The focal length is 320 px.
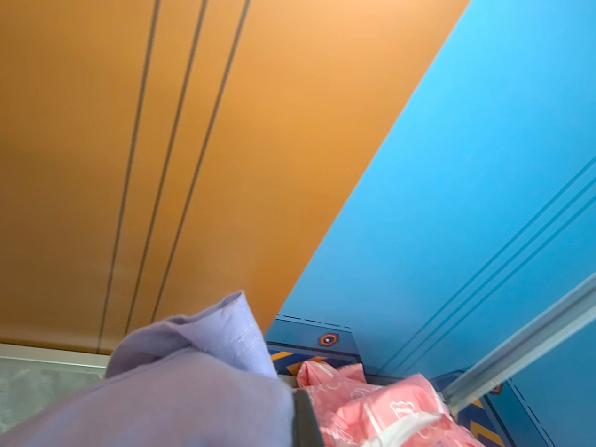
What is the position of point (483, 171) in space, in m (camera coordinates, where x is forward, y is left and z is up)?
(0.455, -0.263, 0.068)

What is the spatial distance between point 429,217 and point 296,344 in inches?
13.63

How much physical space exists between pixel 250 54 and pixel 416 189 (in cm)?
28.0

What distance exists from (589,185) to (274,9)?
535mm

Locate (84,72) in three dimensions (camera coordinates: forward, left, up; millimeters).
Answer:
(306, 208, 137)

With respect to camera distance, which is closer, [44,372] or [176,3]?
[176,3]

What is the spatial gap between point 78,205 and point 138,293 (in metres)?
0.161

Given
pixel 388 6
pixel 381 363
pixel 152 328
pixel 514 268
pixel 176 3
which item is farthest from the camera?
pixel 381 363

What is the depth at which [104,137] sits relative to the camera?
344mm

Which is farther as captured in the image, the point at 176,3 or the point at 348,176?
the point at 348,176

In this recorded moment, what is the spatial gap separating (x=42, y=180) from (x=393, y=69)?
1.360 feet

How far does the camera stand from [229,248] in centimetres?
46.4

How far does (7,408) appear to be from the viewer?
0.430 metres

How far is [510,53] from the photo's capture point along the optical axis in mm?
362

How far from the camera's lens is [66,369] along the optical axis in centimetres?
49.6

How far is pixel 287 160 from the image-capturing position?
0.393 metres

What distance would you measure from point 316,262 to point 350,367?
0.301 meters

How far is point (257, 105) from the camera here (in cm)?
34.8

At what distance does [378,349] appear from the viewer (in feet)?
2.289

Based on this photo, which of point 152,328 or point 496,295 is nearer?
point 152,328

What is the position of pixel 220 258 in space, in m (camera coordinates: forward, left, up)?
(0.473, 0.117, -0.050)

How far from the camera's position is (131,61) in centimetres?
30.7

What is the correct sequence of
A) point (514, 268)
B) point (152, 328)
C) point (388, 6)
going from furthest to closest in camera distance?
point (514, 268) > point (388, 6) > point (152, 328)
